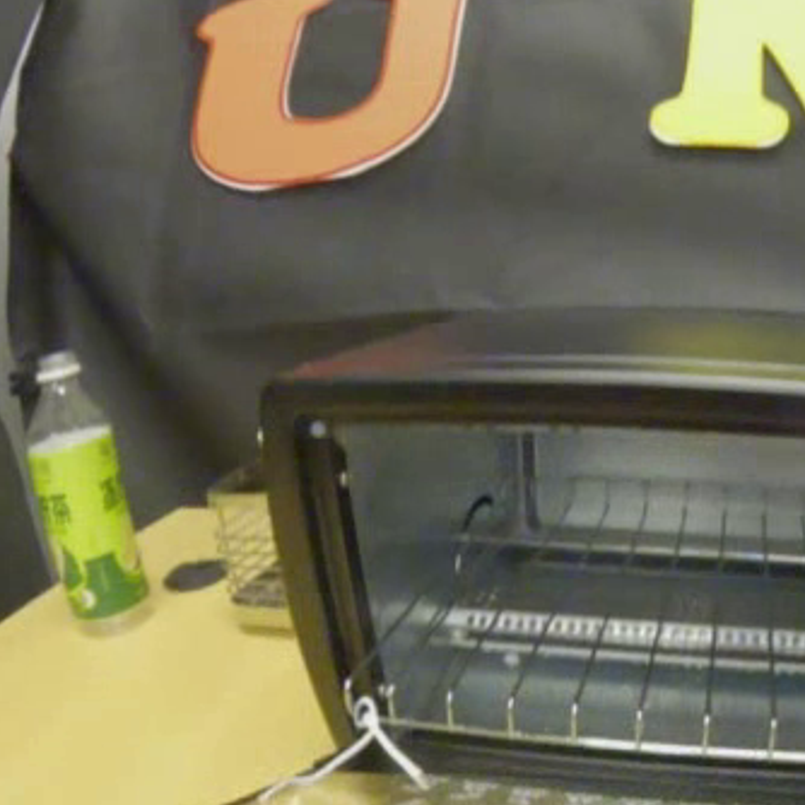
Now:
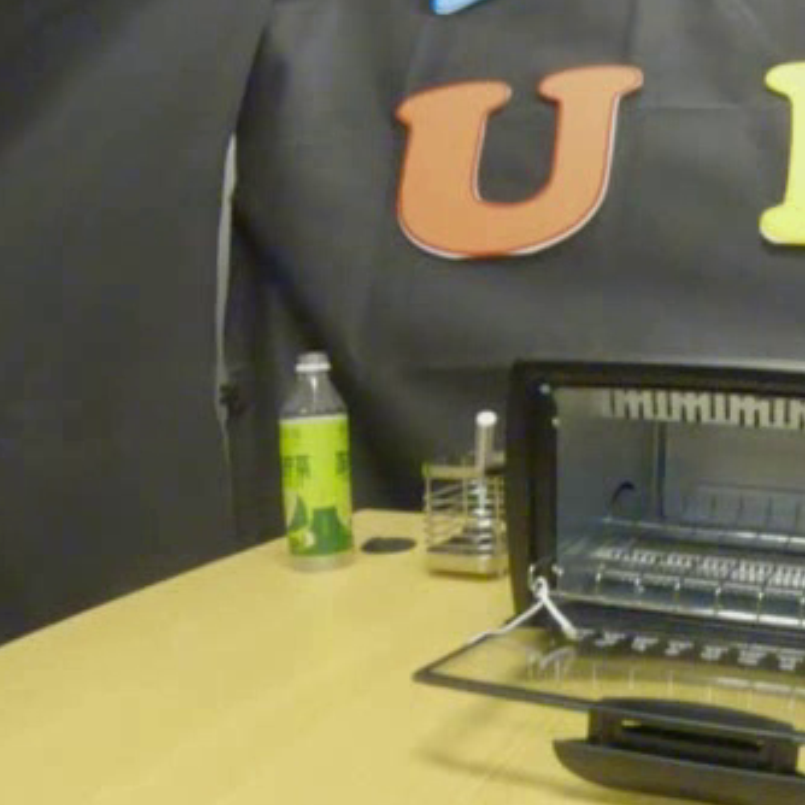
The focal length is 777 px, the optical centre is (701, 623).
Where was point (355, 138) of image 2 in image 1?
[147, 67]
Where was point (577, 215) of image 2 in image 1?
[412, 124]
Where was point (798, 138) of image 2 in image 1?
[701, 20]
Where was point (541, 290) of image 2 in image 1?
[368, 221]
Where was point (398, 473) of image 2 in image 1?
[205, 454]
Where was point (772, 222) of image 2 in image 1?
[665, 119]
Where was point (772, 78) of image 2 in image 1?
out of view
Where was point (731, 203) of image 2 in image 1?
[612, 98]
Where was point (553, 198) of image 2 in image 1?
[382, 106]
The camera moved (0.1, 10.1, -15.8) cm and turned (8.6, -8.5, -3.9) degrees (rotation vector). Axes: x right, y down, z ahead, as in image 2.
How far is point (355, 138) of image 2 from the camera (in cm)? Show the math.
In image 1: (147, 67)
Lens distortion: too large to triangulate
Depth by eye ≈ 70.6 cm
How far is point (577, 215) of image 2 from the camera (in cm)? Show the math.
In image 1: (412, 124)
Lens distortion: too large to triangulate
Depth by eye ≈ 73.4 cm
